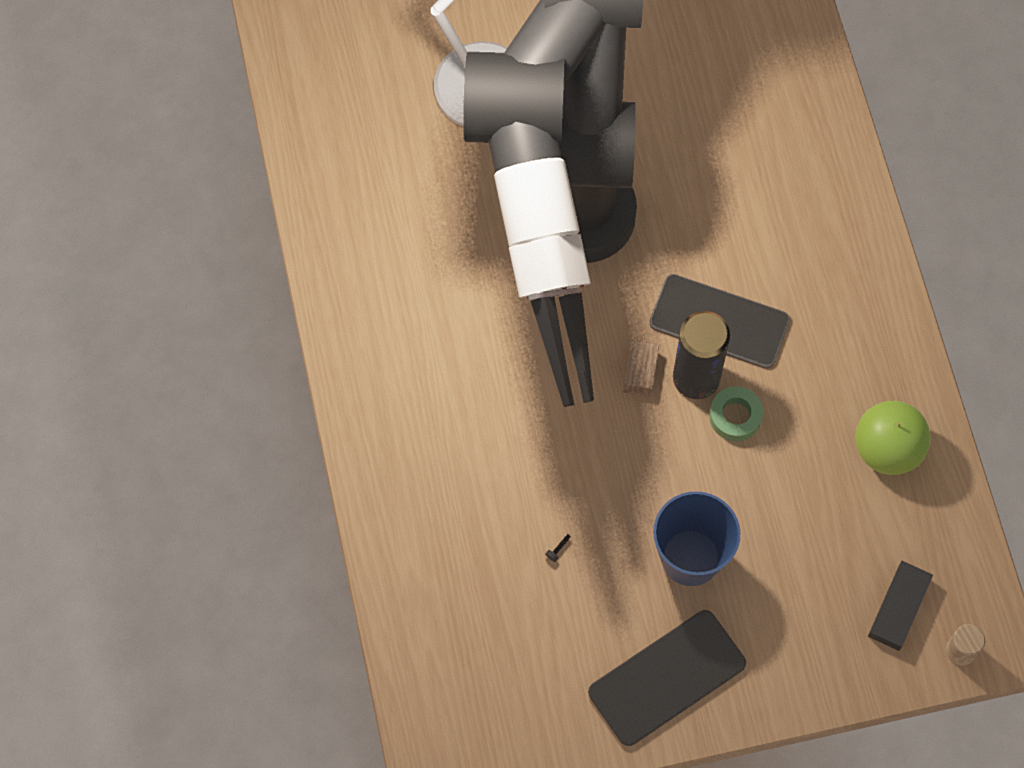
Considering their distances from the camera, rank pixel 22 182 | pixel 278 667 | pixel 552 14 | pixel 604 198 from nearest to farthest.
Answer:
pixel 552 14 → pixel 604 198 → pixel 278 667 → pixel 22 182

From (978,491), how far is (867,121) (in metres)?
0.463

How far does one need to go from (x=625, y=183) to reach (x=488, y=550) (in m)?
0.421

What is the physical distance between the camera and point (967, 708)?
10.479 ft

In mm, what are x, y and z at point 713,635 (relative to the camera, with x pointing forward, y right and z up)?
(2259, 214, -267)

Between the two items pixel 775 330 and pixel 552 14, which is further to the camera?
pixel 775 330

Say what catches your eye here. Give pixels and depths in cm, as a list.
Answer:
- block (900, 605): 225.8 cm
- cup (695, 537): 230.2 cm

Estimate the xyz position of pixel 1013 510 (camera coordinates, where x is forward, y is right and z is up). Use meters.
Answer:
(3.304, 0.778, -0.196)

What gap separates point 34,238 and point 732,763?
140.4 cm

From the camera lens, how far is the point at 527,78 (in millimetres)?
2116

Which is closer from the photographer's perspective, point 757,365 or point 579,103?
point 579,103

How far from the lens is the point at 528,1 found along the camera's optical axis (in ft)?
8.352

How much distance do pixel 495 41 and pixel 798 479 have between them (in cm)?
64.1

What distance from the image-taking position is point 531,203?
2.121 m

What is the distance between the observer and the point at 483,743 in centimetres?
222.8

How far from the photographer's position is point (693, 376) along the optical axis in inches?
90.41

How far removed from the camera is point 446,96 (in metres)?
2.480

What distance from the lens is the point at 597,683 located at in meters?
2.241
